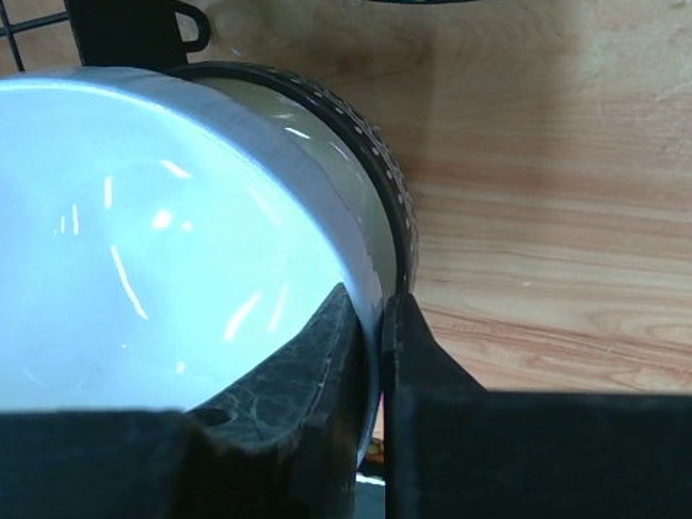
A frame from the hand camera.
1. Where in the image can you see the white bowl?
column 80, row 263
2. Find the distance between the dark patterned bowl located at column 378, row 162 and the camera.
About 17.0cm.
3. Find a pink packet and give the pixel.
I don't see any pink packet in this image.
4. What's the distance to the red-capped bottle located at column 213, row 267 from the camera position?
This image doesn't seem to have a red-capped bottle in it.
